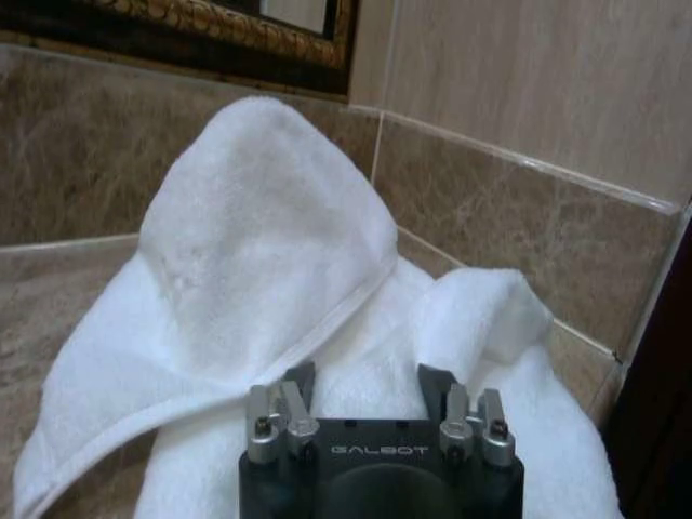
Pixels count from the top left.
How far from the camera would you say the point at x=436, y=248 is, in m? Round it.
Roughly 0.45 m from the viewpoint.
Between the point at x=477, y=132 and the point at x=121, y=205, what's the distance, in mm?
roughly 382 mm
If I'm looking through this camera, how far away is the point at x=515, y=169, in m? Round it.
About 0.38 m.
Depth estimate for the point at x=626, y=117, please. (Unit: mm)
I'd say 323 mm.
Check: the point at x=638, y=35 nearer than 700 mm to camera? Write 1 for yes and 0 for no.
1
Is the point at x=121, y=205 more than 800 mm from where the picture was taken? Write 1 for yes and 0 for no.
0
